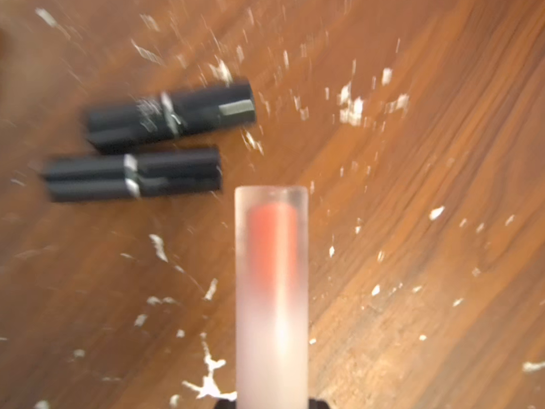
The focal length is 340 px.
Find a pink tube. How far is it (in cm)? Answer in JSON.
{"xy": [269, 209], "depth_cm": 8.2}
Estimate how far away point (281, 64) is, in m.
0.180
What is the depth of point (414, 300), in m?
0.174
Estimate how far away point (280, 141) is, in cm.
17.6
